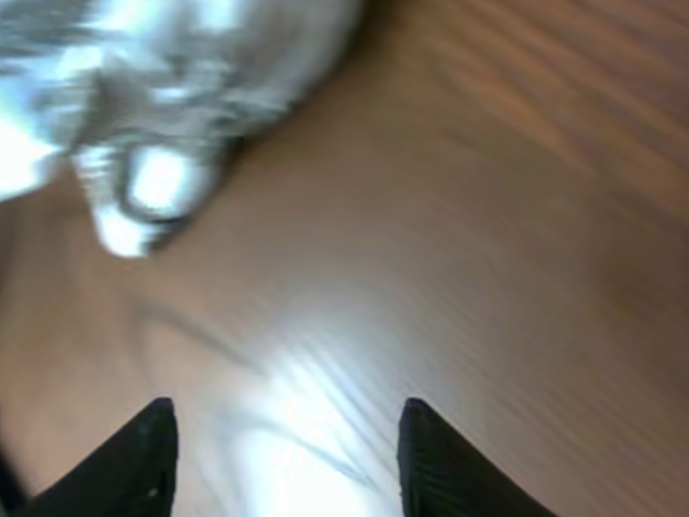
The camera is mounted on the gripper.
* **deeper of the spot at (x=563, y=492) and the spot at (x=258, y=130):** The spot at (x=258, y=130).
* **line length the spot at (x=450, y=189) to the spot at (x=258, y=130):** 11.8 cm.
* **the spot at (x=302, y=91) distance from the spot at (x=189, y=308):** 14.7 cm.
